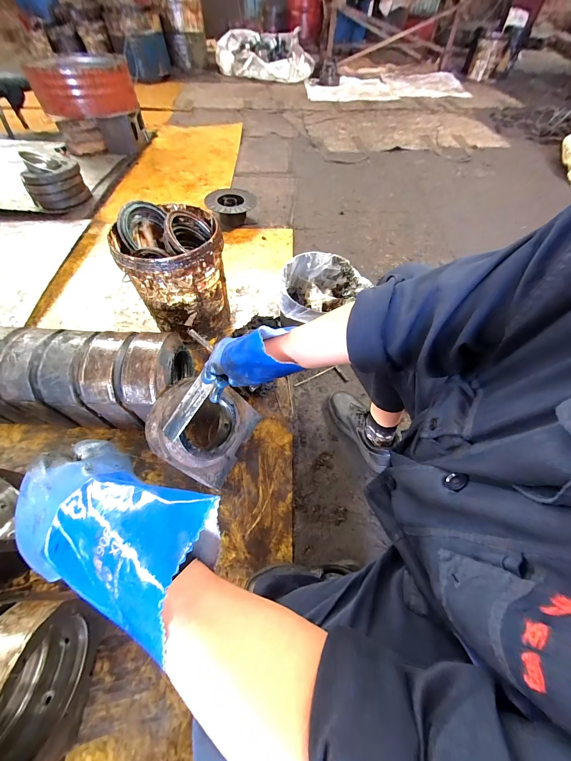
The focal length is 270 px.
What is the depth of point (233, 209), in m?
1.44
